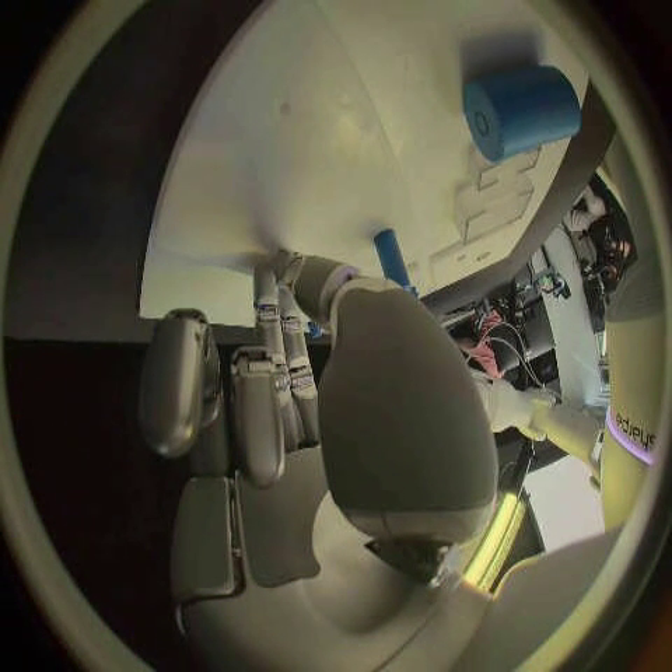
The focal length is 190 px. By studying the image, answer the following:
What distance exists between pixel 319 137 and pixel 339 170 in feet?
0.07

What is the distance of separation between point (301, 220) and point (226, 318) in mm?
139

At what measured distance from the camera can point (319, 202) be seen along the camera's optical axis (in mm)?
100

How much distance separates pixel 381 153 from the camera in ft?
0.26

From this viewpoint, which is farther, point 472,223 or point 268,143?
point 472,223

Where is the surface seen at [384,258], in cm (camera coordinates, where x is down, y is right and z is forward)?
(-4.2, 3.7, 12.2)

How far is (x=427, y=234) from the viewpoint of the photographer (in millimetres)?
153

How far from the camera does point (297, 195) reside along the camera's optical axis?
0.301 ft

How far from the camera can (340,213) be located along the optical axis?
4.44 inches

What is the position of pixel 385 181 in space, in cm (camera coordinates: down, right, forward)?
(-7.4, 3.3, 9.6)

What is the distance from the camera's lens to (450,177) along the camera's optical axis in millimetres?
96

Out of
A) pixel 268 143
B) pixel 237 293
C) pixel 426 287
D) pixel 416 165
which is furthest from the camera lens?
pixel 426 287

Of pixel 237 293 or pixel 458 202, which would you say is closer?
pixel 458 202

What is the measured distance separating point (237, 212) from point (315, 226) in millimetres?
51

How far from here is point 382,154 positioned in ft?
0.26

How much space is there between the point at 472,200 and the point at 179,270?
0.22 meters

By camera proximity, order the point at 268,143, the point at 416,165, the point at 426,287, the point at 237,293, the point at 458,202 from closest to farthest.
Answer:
1. the point at 268,143
2. the point at 416,165
3. the point at 458,202
4. the point at 237,293
5. the point at 426,287

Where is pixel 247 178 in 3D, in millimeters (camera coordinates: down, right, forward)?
(-60, -40, 73)

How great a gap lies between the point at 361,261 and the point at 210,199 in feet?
0.43

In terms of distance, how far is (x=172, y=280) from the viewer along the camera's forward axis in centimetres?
10.8

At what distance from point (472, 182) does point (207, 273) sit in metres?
0.20

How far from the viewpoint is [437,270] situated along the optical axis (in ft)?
0.75
